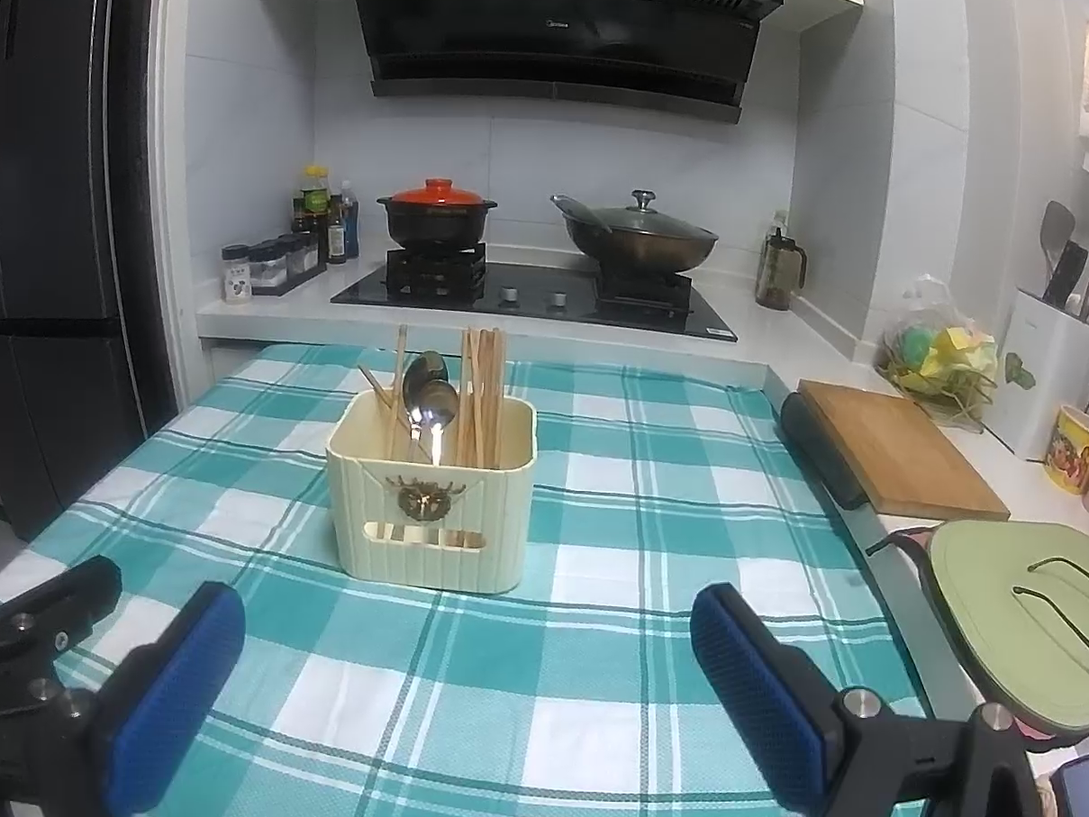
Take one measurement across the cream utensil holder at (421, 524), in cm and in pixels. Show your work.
True size ~ 15.4 cm
Edges: (330, 488), (531, 496)
Size in the image = sqrt((531 - 330)**2 + (496 - 488)**2) = 201 px
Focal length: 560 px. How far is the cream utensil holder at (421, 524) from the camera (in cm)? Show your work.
Depth = focal length * true size / size in the image = 560 * 15.4 / 201 = 42.9 cm
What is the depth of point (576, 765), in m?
0.303
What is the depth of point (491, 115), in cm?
121.9
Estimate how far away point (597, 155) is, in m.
1.219
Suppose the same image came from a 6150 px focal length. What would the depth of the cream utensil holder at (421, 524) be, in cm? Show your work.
Depth = focal length * true size / size in the image = 6150 * 15.4 / 201 = 471.2 cm
